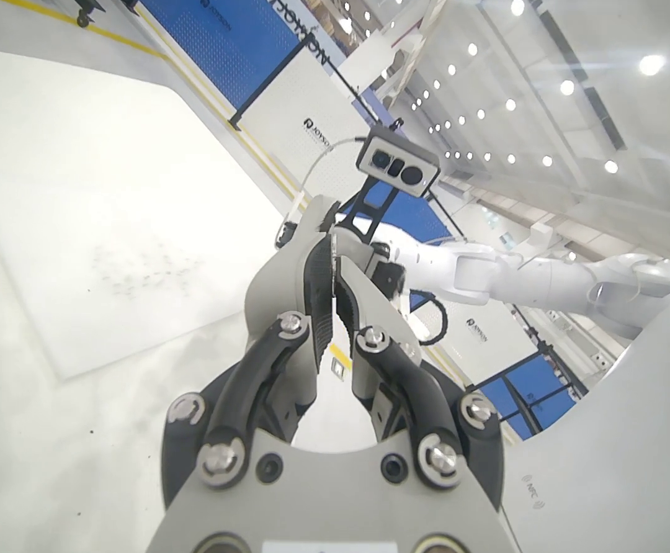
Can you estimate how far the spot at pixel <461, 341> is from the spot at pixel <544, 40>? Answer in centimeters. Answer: Around 418.8 cm.
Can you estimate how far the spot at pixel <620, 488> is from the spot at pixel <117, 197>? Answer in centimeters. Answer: Around 64.8 cm.
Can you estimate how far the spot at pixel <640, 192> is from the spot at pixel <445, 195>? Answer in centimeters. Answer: Around 329.0 cm.
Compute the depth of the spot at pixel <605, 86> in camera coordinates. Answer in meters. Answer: Around 3.388 m.
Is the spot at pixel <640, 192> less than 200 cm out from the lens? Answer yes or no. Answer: no
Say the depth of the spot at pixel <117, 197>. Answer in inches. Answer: 13.7 in from the camera.
